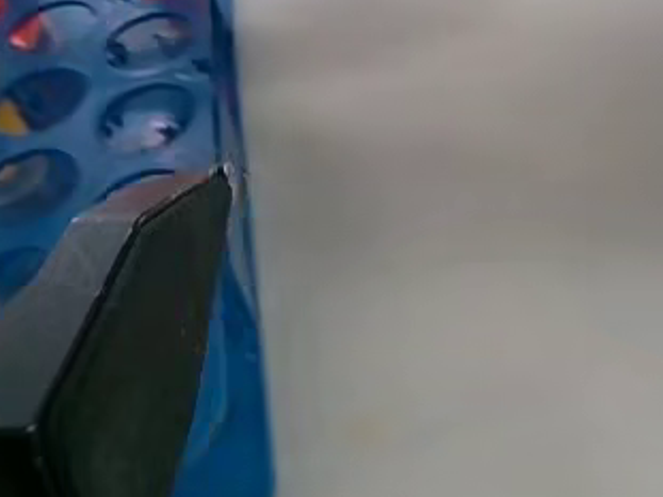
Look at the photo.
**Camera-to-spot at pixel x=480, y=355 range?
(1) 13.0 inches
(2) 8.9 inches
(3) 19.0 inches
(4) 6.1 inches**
2

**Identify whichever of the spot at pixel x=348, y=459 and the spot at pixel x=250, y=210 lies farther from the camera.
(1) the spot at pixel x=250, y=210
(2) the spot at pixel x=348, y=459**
1

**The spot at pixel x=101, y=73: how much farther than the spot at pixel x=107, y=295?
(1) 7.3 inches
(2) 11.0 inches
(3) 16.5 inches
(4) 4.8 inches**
1

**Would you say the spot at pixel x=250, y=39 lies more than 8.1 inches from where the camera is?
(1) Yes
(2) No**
1

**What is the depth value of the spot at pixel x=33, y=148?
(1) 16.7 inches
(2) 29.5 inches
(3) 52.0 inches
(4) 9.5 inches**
4

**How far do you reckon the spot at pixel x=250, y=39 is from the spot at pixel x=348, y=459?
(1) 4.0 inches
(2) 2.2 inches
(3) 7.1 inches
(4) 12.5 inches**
3

